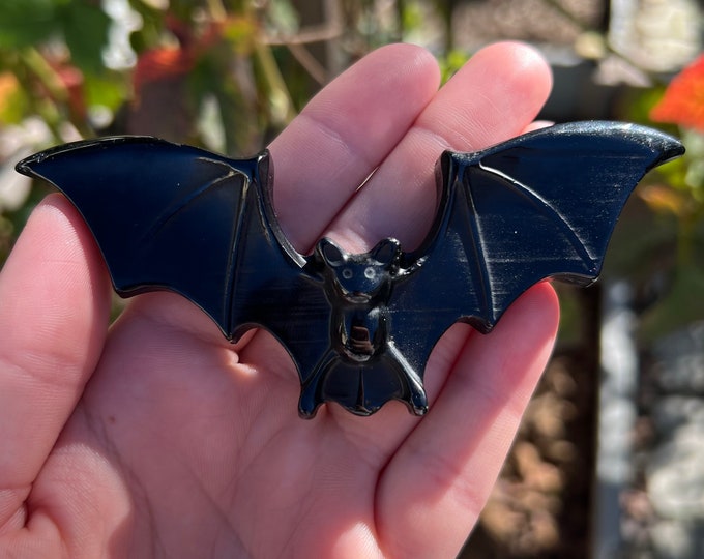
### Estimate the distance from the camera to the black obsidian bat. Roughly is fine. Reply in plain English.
The black obsidian bat appears at a camera distance of 17cm.

